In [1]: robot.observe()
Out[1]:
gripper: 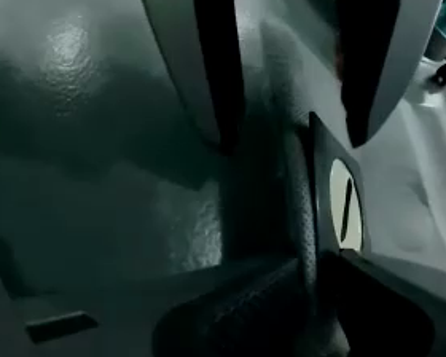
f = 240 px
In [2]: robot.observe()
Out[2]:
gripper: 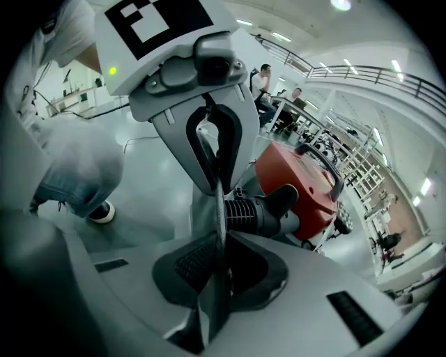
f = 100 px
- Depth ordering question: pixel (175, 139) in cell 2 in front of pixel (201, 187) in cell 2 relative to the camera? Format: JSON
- {"estimate": true}
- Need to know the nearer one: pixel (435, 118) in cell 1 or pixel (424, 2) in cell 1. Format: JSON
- {"estimate": "pixel (424, 2) in cell 1"}
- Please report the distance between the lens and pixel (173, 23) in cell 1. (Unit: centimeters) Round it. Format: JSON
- {"estimate_cm": 10}
